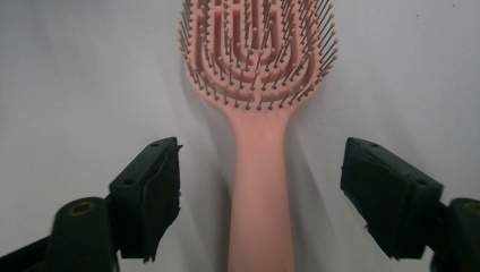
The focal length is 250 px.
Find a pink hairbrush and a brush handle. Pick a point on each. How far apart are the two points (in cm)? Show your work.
Pink hairbrush: at (258, 48), depth ≈ 11.8 cm
Brush handle: at (260, 253), depth ≈ 9.2 cm
Gap across the image ≈ 8.6 cm
Depth gap = 11.8 - 9.2 = 2.6 cm
Total distance = √(gap across the image² + depth gap²) = √(8.6² + 2.6²) = 9.0 cm
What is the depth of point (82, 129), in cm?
12.4
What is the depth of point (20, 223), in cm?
11.4
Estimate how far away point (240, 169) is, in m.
0.102
